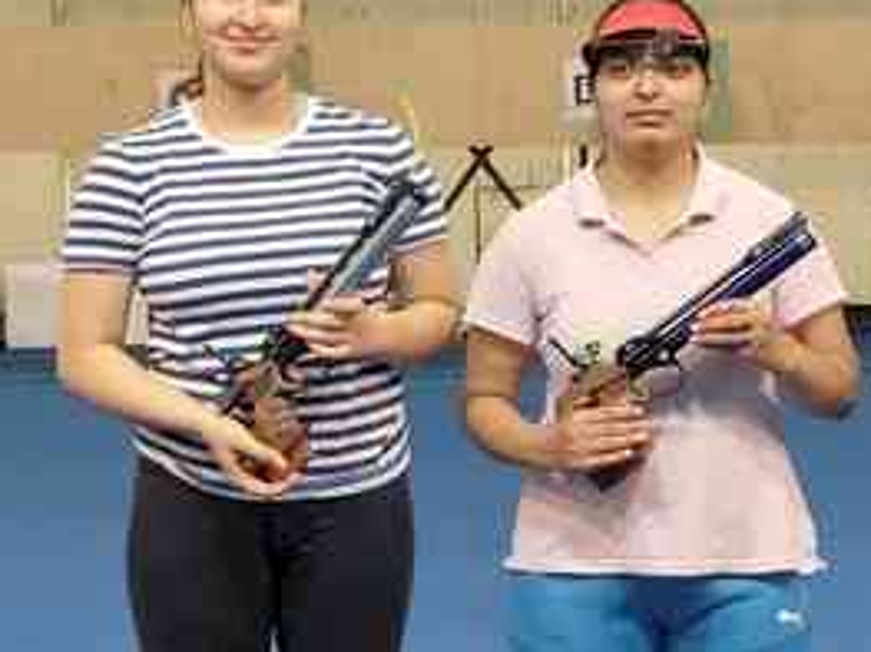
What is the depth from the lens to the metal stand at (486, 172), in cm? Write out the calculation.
Edges: (445, 199), (522, 199)
True size across the view ≈ 33.3 cm
Size in the image = 522 - 445 = 77 px
Focal length ≈ 1810 px
Depth = focal length × true size / size in the image = 1810 × 33.3 / 77 = 782.8 cm
